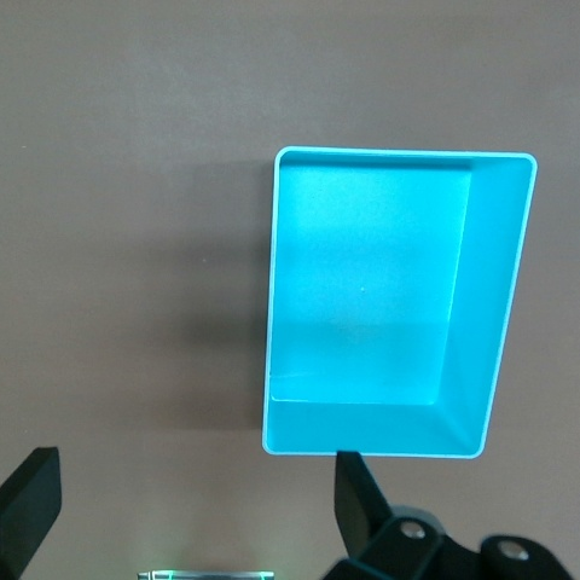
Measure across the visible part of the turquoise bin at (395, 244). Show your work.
Real span: about 25.4 cm
Edges: (270, 298), (510, 308)
Span in pixels = sqrt((510 - 270)^2 + (308 - 298)^2) = 240 px
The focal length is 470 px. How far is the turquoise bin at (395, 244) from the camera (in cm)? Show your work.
Distance = focal length * real span / span in pixels = 470 * 25.4 / 240 = 49.7 cm
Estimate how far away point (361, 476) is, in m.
0.128
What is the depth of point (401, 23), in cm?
48.3
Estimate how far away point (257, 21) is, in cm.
48.4
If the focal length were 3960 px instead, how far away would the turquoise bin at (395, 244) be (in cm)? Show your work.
Distance = focal length * real span / span in pixels = 3960 * 25.4 / 240 = 419.1 cm
